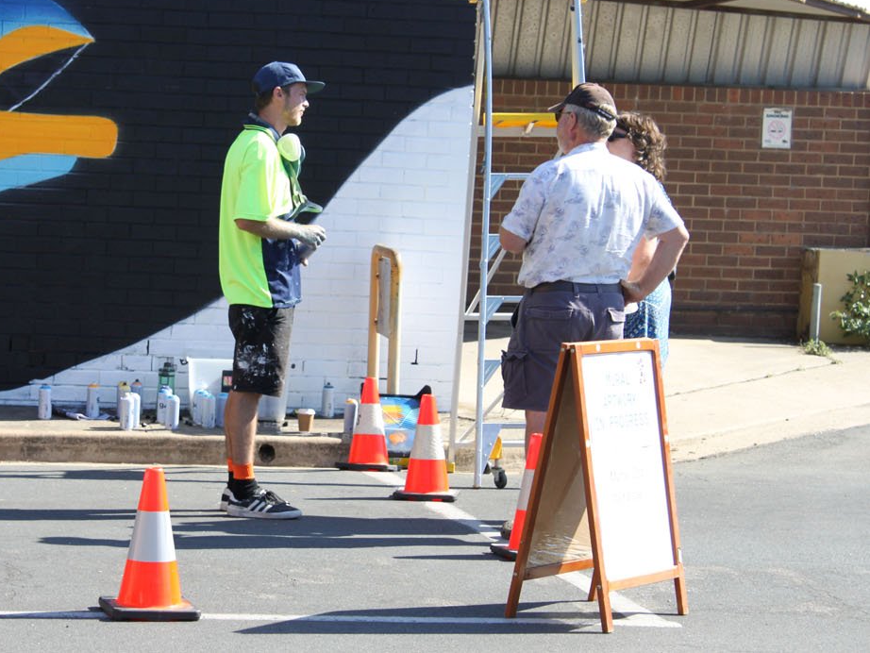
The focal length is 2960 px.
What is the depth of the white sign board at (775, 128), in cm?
2684.4
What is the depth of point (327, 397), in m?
19.344
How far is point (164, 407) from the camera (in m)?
18.219
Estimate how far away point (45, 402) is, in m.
18.516
